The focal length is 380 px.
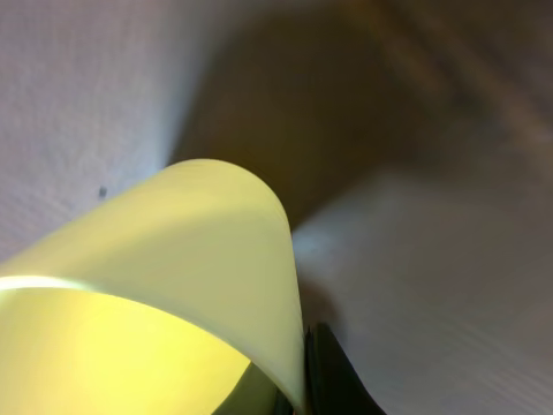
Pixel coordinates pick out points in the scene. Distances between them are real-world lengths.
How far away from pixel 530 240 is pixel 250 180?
11.3cm

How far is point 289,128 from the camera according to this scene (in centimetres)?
13.6

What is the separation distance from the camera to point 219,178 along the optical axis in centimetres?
13.2

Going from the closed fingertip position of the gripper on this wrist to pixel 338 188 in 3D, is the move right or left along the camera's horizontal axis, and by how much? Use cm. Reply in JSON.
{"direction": "right", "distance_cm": 2.0}

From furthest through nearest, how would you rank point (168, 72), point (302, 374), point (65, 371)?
1. point (168, 72)
2. point (65, 371)
3. point (302, 374)

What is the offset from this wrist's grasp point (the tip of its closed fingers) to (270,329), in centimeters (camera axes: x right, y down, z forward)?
(-0.5, -1.1, -2.5)

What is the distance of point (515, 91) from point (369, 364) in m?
0.13

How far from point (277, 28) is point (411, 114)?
5.4 centimetres

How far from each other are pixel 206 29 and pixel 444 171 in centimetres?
9.7

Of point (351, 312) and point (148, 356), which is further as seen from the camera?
point (351, 312)

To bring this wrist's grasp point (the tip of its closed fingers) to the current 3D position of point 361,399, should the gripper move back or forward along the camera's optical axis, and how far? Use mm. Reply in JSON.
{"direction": "back", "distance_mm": 38}

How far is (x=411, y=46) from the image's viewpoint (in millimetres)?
120

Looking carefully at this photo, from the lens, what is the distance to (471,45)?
0.12 m

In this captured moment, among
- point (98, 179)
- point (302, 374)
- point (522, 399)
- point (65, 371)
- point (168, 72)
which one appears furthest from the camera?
point (522, 399)

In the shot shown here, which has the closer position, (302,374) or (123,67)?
(302,374)

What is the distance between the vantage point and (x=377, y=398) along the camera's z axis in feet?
0.62

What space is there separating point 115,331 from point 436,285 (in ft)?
0.41

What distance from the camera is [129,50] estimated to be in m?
0.13

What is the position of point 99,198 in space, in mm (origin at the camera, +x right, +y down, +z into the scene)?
(-73, -4, 158)

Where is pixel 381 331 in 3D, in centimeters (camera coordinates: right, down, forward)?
(4.9, 5.7, 17.0)

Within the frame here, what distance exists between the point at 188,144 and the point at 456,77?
3.86 inches

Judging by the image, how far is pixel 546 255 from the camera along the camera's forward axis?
144mm

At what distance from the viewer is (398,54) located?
12.1cm

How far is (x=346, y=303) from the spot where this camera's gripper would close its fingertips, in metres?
0.08

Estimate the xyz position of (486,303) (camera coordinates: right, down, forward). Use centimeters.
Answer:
(9.1, 4.2, 15.7)

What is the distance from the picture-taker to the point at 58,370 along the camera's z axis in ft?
0.33

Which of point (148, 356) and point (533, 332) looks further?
point (533, 332)
